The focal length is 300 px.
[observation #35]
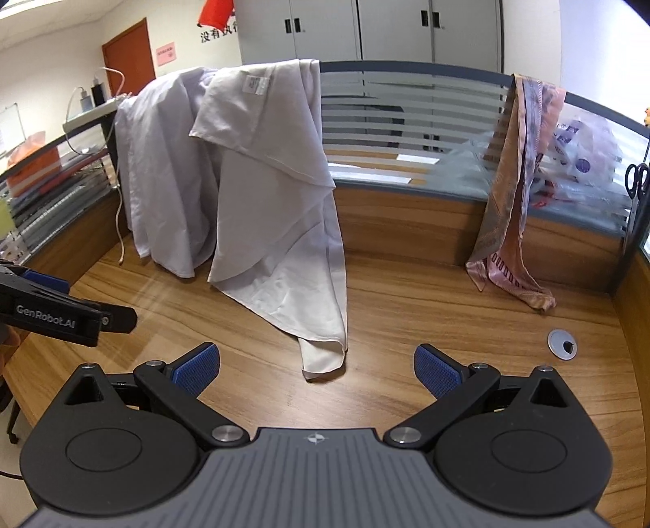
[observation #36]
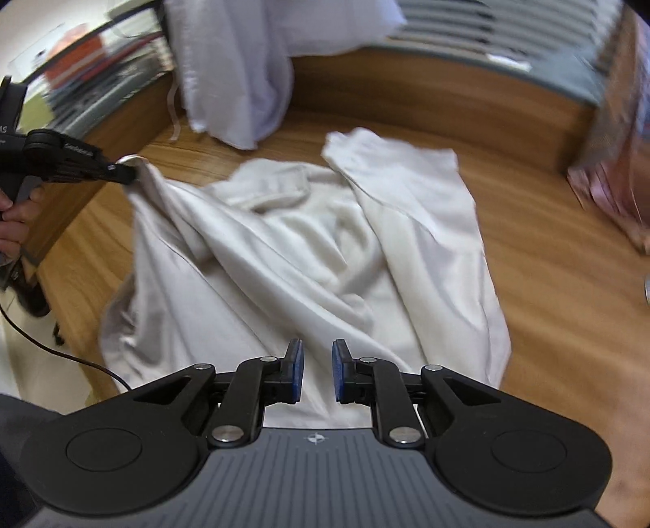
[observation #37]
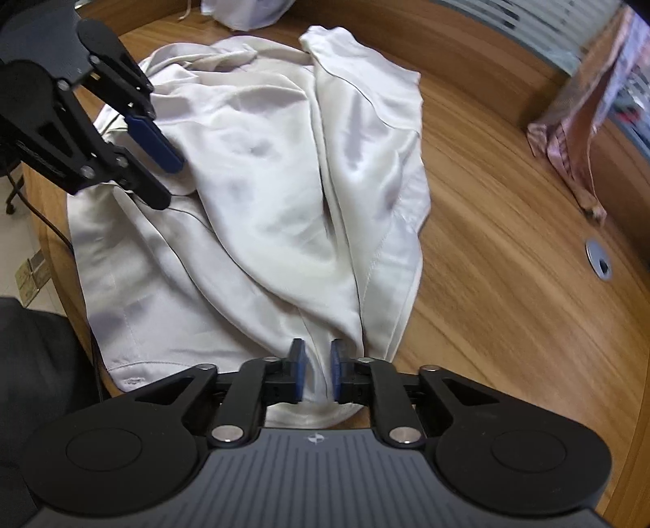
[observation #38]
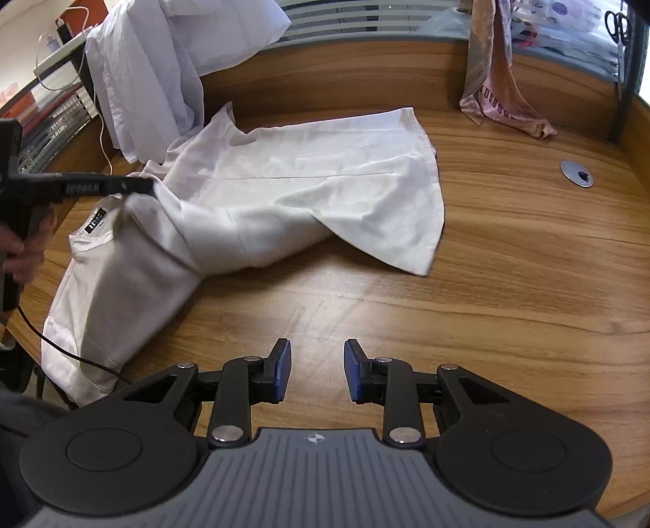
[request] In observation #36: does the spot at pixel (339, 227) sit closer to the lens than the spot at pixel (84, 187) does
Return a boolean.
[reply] True
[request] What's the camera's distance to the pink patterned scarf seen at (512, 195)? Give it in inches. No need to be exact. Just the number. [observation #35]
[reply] 14
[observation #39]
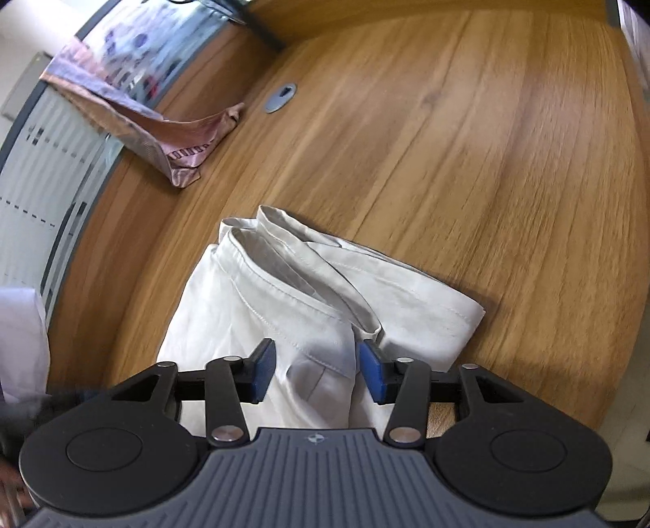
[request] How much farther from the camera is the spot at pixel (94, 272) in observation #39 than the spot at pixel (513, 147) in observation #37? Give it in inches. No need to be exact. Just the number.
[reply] 3
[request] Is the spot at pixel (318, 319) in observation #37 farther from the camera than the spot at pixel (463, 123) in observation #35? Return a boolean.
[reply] False
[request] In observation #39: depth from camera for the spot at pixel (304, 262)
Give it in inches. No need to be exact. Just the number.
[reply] 7
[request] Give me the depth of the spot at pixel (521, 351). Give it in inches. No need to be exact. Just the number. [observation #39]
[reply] 5
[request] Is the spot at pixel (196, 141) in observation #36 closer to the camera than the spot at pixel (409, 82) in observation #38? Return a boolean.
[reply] False
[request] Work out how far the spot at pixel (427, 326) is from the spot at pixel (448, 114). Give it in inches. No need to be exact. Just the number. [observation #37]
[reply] 12
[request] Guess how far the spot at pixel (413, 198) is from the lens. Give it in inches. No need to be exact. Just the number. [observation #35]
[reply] 18
